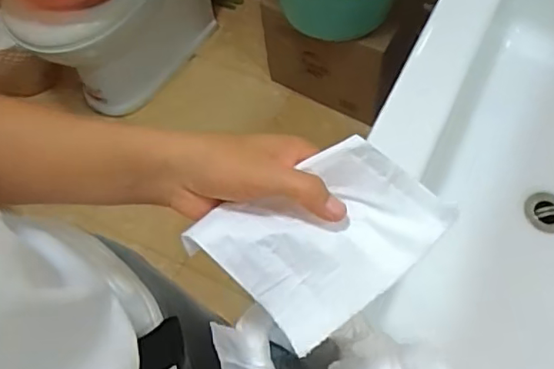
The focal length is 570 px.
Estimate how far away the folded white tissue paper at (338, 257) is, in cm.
34.9
